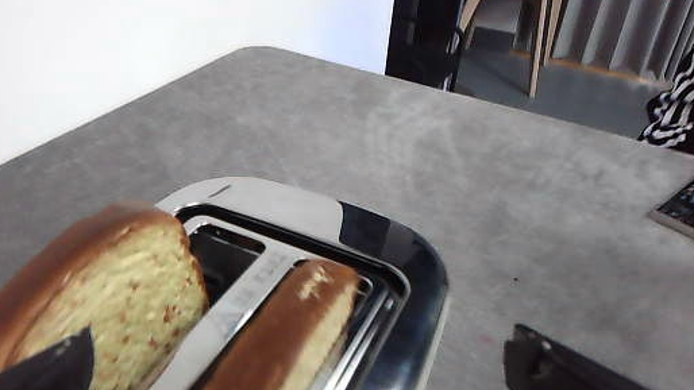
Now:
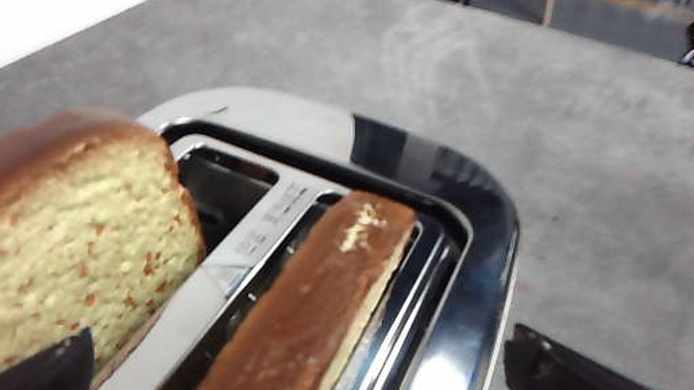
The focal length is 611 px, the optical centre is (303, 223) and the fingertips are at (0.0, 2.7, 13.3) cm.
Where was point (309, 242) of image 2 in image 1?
[280, 293]
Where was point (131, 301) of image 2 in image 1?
[154, 343]
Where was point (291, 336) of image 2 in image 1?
[265, 352]
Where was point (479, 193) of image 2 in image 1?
[418, 257]
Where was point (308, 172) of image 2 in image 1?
[287, 243]
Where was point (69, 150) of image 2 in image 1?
[118, 232]
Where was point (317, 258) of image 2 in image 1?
[284, 303]
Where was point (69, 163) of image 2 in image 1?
[118, 242]
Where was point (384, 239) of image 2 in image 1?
[329, 291]
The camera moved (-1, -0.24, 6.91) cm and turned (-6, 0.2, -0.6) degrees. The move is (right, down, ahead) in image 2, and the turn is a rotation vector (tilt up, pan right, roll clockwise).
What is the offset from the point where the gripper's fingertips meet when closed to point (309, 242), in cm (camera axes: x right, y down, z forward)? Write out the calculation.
Same point in image 1: (280, 293)
Lens distortion: small
With the camera's turn undone = (280, 293) rotated by (6, -0.2, 0.6) degrees = (278, 228)
Shift in x = 278 - 309 = -31 px
Pixels from centre = 278 - 303 = -25 px
Depth = (focal length × move right - pixels from centre × move ahead) / shift = (611 × (-1) - (-25) × 6.91) / (-31) = (-611 - (-172.75)) / (-31) = -438.25 / (-31) = 14.1 cm
Right of the camera = (x - centre x) × depth / focal length = (309 - 303) × 14.1 / 611 = 0.1 cm
Down from the camera = (y - centre y) × depth / focal length = (242 - 223) × 14.1 / 611 = 0.4 cm
From the fingertips = (right, down, depth) - fingertips = (0.1, 0.4, 14.1) - (0.0, 2.7, 13.3) = (0.1, -2.3, 0.8) cm
Would the fingertips close on that exact spot? no
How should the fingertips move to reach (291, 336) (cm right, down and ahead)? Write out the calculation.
Same point in image 1: (265, 352)
Lens distortion: small
With the camera's turn undone = (265, 352) rotated by (6, -0.2, 0.6) degrees = (262, 286)
Shift in y = 286 - 336 = -50 px
Pixels from centre = 286 - 223 = 63 px
Depth = (focal length × move down - pixels from centre × move ahead) / shift = (611 × (-0.24) - 63 × 6.91) / (-50) = (-146.64 - 435.33) / (-50) = -581.97 / (-50) = 11.6 cm
Right of the camera = (x - centre x) × depth / focal length = (291 - 303) × 11.6 / 611 = -0.2 cm
Down from the camera = (y - centre y) × depth / focal length = (336 - 223) × 11.6 / 611 = 2.1 cm
From the fingertips = (right, down, depth) - fingertips = (-0.2, 2.1, 11.6) - (0.0, 2.7, 13.3) = (-0.2, -0.6, -1.7) cm
Would the fingertips close on that exact spot? maybe
